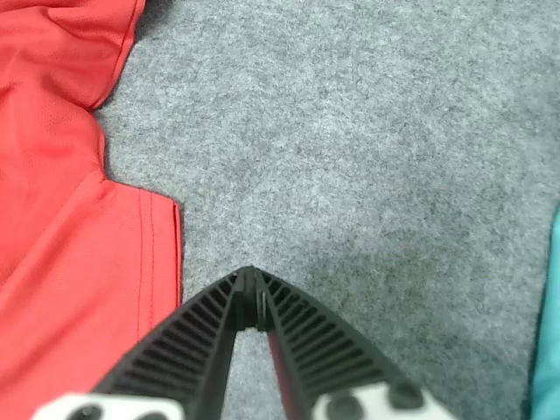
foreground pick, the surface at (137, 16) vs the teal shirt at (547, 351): the teal shirt at (547, 351)
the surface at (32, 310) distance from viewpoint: 178mm
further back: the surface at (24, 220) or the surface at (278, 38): the surface at (278, 38)
